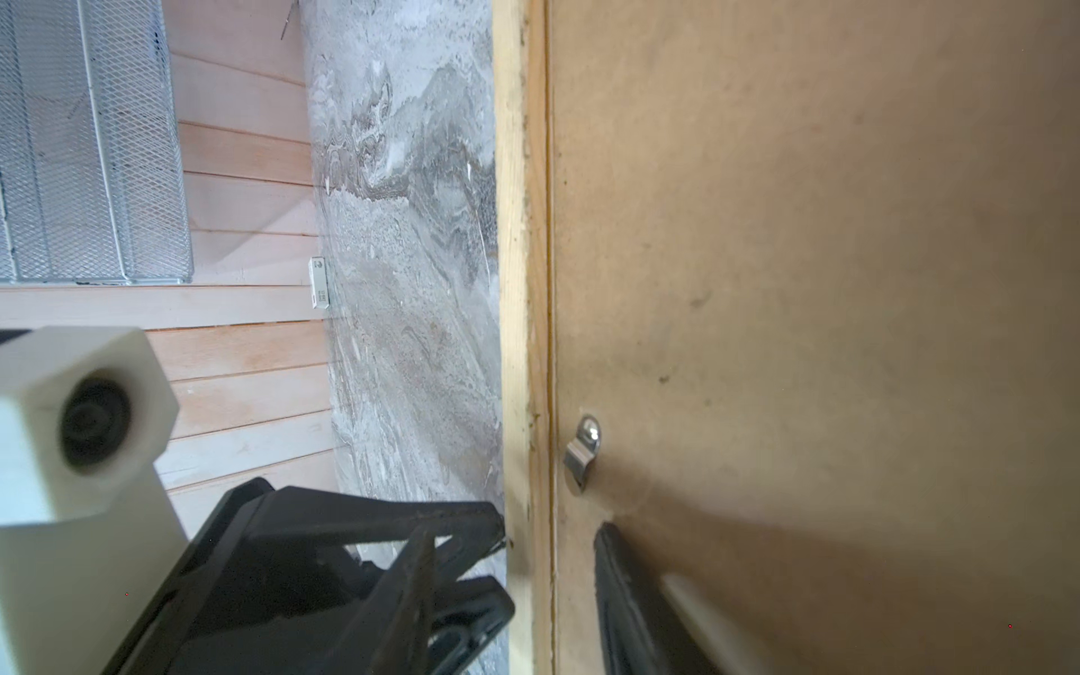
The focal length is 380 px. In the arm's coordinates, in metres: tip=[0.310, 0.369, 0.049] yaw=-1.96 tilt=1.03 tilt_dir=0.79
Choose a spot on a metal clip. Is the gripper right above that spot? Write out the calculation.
Metal clip: pixel (583, 448)
Going straight down, the gripper lands at: (571, 517)
Error right in the picture ≈ 0.003 m
Error up in the picture ≈ 0.021 m
Picture right, in the arm's axes = (cos(yaw), sin(yaw)) = (cos(-1.96), sin(-1.96)) = (-0.379, -0.925)
Picture up, in the arm's axes = (-sin(yaw), cos(yaw)) = (0.925, -0.379)
Move = error right × picture right + error up × picture up = 0.003 × (-0.379, -0.925) + 0.021 × (0.925, -0.379) = (0.018, -0.011) m
New position = tip + move = (0.310, 0.369) + (0.018, -0.011) = (0.328, 0.358) m
Distance to move = √(0.018² + (-0.011)²) = 0.021 m
Lined up (within 0.02 m)? 0.021 ≥ 0.02, so no
